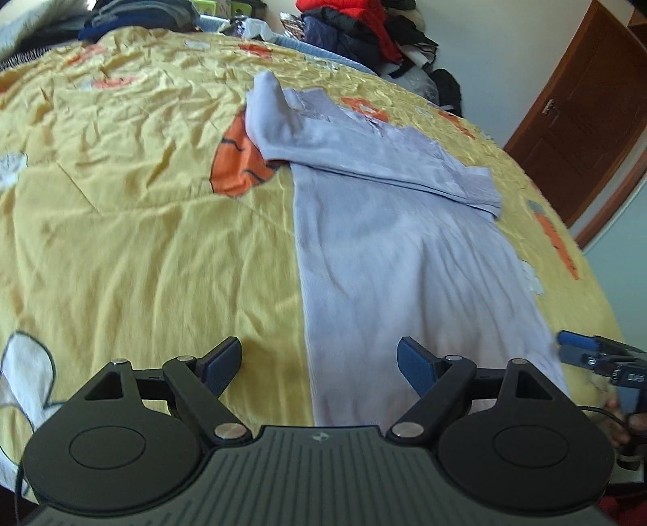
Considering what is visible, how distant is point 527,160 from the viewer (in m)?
1.813

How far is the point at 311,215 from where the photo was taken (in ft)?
0.781

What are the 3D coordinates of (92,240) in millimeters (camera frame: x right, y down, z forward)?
(-146, -18, 154)

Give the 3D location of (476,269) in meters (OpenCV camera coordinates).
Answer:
(0.159, 0.000, 0.277)

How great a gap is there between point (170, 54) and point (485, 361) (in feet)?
2.131

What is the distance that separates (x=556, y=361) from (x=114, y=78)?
0.669 metres

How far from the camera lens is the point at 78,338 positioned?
118 mm

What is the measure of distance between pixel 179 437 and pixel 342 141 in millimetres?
340

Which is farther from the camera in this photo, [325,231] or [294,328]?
[325,231]

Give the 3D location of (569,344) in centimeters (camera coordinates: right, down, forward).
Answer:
(27.5, 8.2, 24.1)

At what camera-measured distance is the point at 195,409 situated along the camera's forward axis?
6.5 cm

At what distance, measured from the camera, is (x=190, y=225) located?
0.192 metres

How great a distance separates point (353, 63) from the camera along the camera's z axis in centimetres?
74.9

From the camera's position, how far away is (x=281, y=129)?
28.0cm

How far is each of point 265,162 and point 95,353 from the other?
21.3cm

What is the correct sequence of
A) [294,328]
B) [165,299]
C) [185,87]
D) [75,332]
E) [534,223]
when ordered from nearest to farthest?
[75,332]
[165,299]
[294,328]
[185,87]
[534,223]

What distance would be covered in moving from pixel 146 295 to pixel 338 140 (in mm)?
271

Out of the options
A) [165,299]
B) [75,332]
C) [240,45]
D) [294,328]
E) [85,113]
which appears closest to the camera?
[75,332]

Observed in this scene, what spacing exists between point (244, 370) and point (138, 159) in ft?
0.641

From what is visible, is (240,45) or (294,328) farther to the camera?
(240,45)

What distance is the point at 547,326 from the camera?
0.281 metres

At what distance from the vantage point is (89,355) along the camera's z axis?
0.382ft

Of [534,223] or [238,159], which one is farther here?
[534,223]
